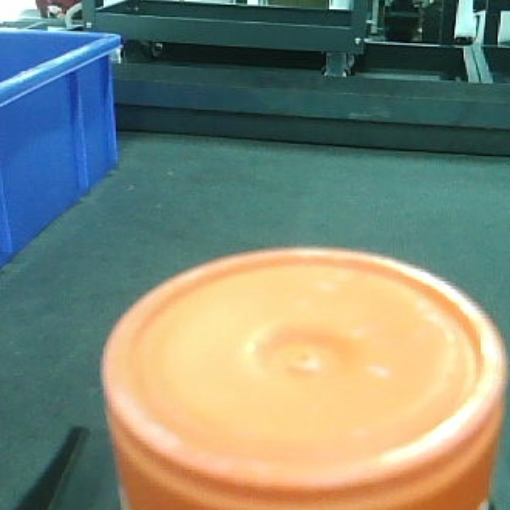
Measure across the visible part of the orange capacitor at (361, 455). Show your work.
Actual span: about 4.2 cm
Endpoints: (115, 455), (495, 455)
Span in the image = 495 - 115 = 380 px
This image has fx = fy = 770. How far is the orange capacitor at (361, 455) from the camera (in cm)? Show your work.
Depth = focal length * actual span / span in the image = 770 * 4.2 / 380 = 8.5 cm
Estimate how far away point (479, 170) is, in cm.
106.8
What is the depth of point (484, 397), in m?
0.084
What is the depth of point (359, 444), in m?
0.078
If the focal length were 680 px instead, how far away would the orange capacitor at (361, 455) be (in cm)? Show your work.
Depth = focal length * actual span / span in the image = 680 * 4.2 / 380 = 7.5 cm
